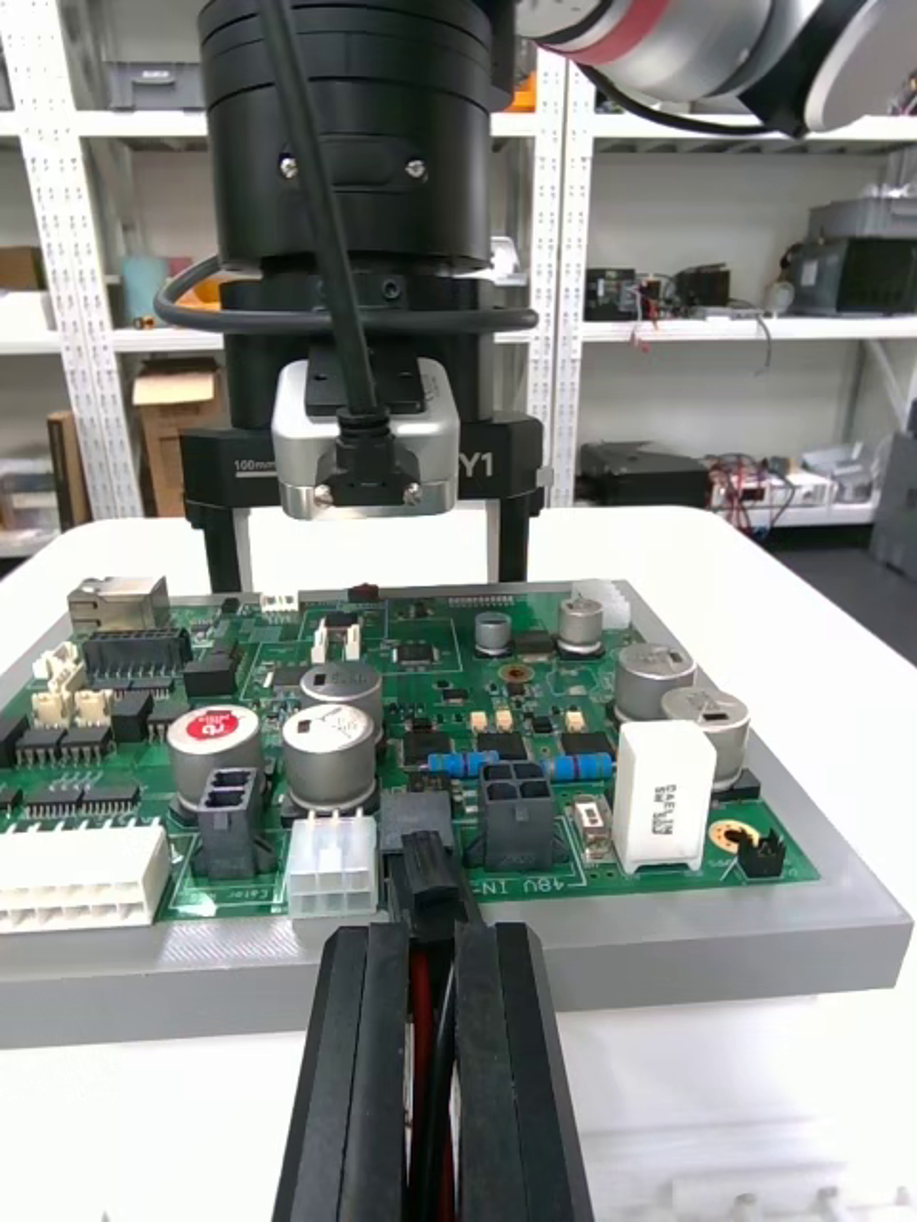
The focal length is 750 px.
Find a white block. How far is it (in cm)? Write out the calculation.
Location: (661, 781)
Edge pixels: (659, 865), (668, 721)
Size in the image = sqrt((668 - 659)^2 + (865 - 721)^2) = 144 px
Physical size ≈ 2.6 cm
Depth = focal length * physical size / size in the image = 750 * 2.6 / 144 = 13.5 cm
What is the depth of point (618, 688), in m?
0.180
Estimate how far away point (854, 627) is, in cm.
57.5
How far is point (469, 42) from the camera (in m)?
0.219
